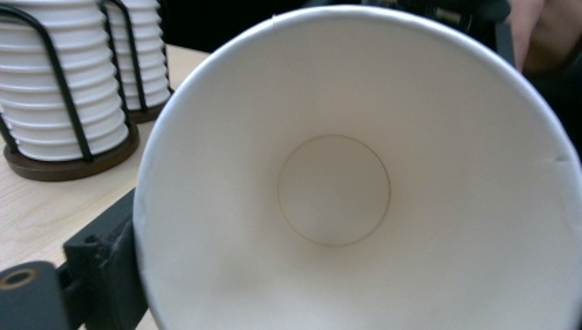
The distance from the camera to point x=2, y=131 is 24 centimeters.
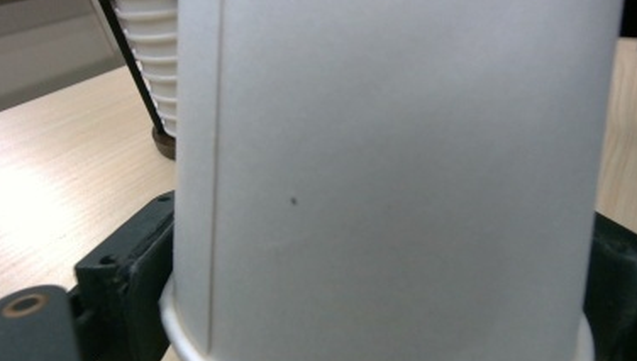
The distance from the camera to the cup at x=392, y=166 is 5 centimeters.
